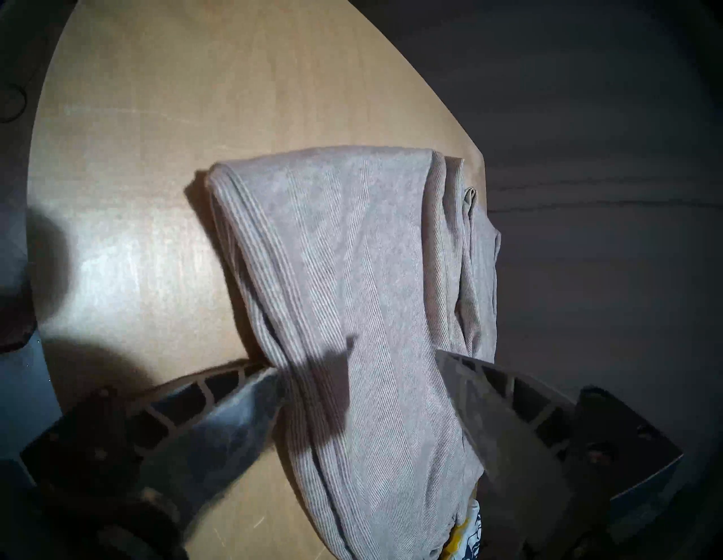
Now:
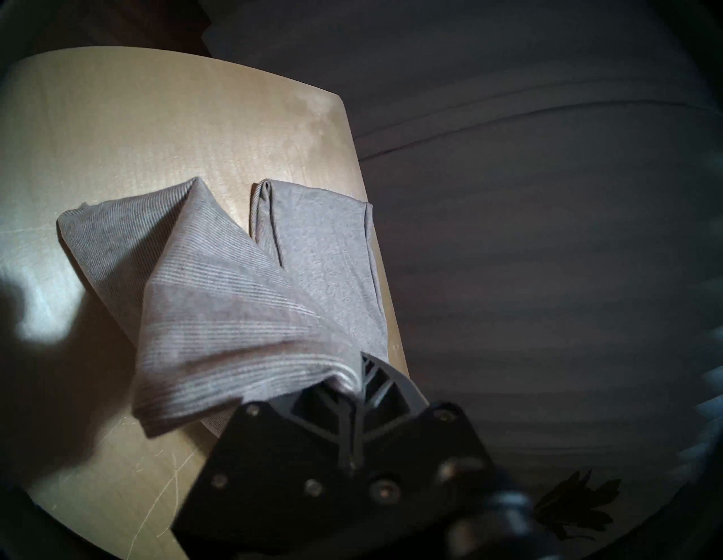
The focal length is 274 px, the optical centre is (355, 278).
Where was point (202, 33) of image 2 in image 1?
hidden
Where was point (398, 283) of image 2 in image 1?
hidden
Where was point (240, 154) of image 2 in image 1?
hidden
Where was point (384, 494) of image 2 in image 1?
on the gripper
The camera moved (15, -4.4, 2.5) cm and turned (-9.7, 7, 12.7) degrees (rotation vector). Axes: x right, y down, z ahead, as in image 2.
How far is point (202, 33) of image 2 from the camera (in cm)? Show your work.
Match in image 1: hidden, so can't triangulate
Estimated depth: about 98.4 cm
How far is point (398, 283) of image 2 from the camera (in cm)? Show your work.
Match in image 1: hidden, so can't triangulate
Estimated depth: about 111.6 cm
